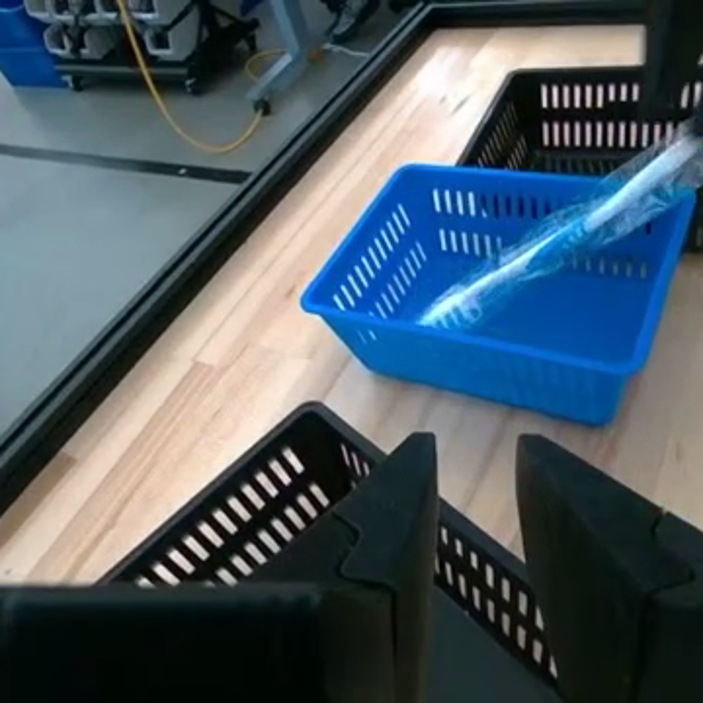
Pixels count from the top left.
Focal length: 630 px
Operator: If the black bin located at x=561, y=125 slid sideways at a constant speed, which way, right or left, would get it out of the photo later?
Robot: left
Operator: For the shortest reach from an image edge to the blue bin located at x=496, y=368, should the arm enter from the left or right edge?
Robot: right
